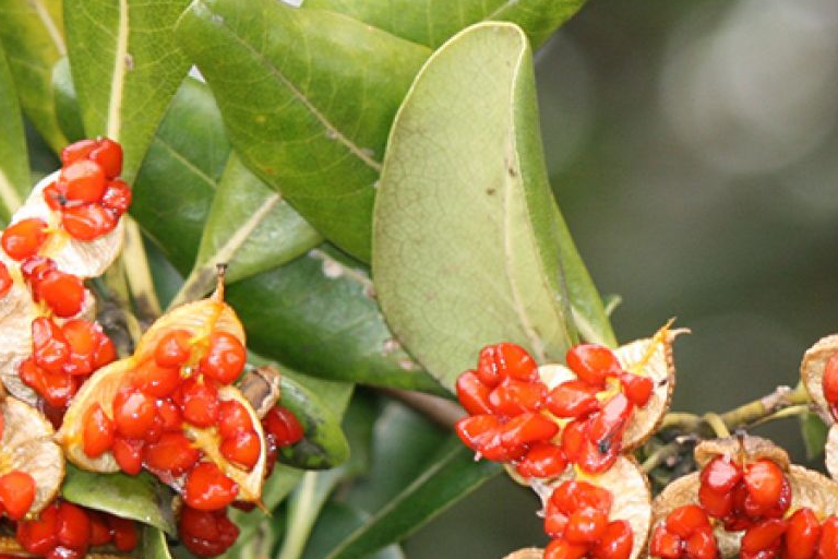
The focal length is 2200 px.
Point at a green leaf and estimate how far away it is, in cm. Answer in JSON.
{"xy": [477, 214], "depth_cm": 24.7}
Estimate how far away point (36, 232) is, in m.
0.243
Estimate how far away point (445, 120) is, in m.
0.240
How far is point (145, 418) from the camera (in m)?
0.232
